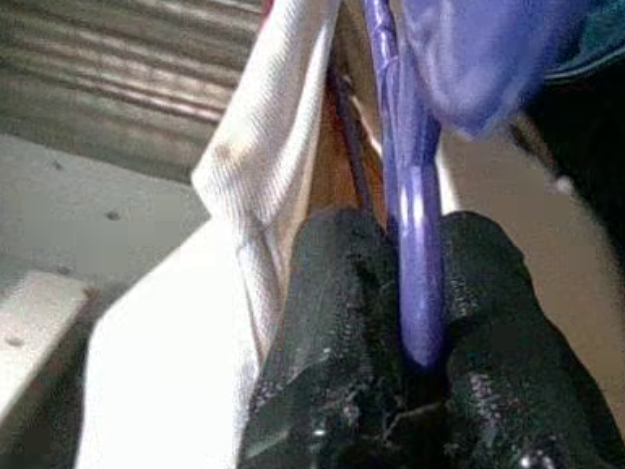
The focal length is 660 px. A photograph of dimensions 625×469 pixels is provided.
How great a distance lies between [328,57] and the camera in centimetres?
14.0

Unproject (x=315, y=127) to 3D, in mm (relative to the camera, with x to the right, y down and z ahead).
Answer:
(1, -23, 139)

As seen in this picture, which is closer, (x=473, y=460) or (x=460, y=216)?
(x=473, y=460)

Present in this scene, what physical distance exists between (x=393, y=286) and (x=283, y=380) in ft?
0.054

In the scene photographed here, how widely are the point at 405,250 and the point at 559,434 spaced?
0.92 inches

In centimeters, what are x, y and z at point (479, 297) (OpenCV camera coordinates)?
(1.8, 0.7, 7.0)

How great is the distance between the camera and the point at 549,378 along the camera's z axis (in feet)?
0.204

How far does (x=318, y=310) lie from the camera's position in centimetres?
6.9

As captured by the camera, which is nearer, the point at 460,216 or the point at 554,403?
the point at 554,403

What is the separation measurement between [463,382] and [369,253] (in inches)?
0.73

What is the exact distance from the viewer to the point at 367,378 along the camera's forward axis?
6.2 cm

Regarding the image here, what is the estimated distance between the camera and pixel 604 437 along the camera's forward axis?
0.061 m

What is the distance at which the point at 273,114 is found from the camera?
134 millimetres

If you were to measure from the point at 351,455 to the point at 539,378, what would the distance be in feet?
0.064

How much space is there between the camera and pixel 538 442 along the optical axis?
0.186ft

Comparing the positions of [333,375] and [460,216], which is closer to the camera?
[333,375]

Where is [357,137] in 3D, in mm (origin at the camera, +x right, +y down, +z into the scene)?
(10, -22, 146)

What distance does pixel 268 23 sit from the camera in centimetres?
13.5

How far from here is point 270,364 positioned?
0.222ft

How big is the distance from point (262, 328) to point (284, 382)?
0.061m
